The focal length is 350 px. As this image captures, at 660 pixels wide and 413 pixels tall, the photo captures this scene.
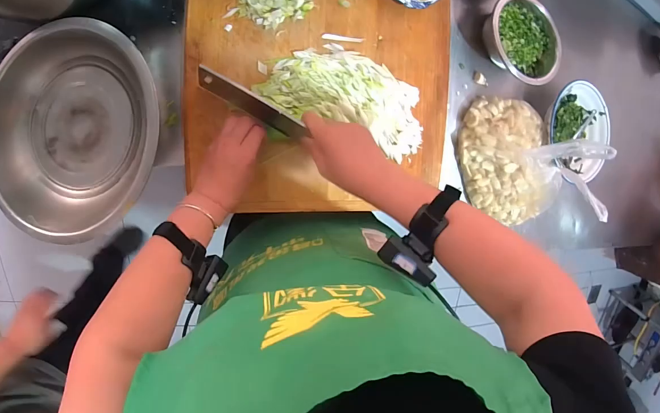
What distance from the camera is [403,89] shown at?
54.2cm

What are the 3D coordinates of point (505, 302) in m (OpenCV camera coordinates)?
(0.175, 0.090, 0.306)

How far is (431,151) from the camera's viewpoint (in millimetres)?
588

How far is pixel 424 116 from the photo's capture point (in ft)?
1.872

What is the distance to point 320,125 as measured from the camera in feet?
1.426

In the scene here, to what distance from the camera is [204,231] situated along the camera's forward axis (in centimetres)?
42.0

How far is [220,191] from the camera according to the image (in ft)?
1.487

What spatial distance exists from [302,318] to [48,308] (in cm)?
67.2

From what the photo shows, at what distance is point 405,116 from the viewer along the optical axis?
55.4 centimetres

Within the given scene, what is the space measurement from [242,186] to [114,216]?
206 millimetres

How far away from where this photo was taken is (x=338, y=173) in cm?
42.4

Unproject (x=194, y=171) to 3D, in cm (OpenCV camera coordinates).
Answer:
(-20.5, -5.8, 50.5)

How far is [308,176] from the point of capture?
22.26 inches

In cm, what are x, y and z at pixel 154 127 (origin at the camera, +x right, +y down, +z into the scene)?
(-23.4, -11.3, 42.3)
